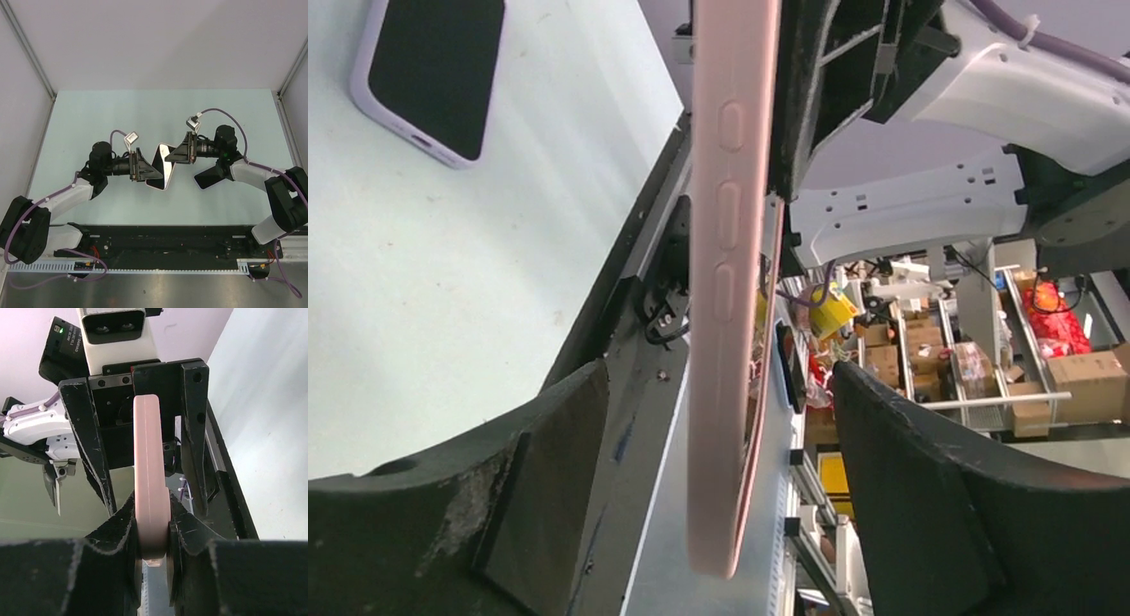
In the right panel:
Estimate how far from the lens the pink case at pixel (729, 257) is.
8.8 cm
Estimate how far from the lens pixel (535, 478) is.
9.2 cm
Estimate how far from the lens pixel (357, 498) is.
4.9 cm
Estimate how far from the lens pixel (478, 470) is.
7.3 cm
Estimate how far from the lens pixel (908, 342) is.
434.0 cm
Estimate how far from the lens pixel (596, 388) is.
13.5 cm
